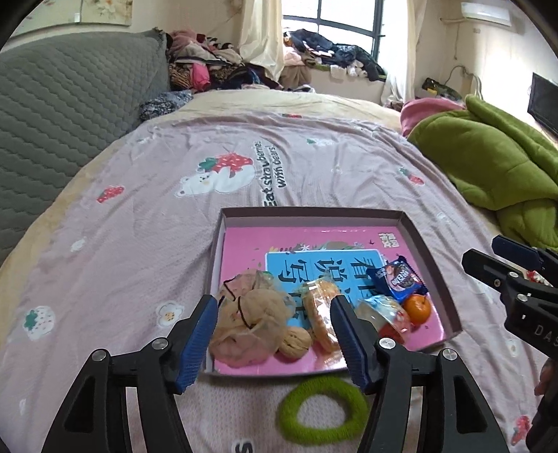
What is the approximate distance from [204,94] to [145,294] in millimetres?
1374

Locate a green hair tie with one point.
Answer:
(323, 409)

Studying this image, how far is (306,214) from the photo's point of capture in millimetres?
335

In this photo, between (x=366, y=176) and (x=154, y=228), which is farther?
(x=366, y=176)

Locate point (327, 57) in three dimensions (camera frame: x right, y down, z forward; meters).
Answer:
(0.571, -2.002, 2.057)

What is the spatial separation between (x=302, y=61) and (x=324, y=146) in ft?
7.186

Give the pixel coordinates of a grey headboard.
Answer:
[43,119]

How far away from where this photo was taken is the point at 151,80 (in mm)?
913

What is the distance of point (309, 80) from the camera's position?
84.97 inches

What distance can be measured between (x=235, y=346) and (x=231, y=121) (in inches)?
26.74

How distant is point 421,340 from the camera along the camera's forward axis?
20.6 centimetres

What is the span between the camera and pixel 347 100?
1221mm

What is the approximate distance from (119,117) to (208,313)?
104.4 centimetres

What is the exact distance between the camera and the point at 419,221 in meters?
0.373

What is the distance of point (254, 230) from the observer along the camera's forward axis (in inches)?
12.81

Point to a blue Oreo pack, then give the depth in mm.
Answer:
(398, 280), 244 mm

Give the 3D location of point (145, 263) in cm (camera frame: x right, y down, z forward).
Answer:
(-18.1, 4.7, 26.4)

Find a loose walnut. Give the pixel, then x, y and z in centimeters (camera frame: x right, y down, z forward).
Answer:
(296,343), at (1.7, 10.9, 19.0)

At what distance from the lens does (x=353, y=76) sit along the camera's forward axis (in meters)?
2.144

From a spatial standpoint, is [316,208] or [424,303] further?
[316,208]

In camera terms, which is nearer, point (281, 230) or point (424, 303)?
point (424, 303)
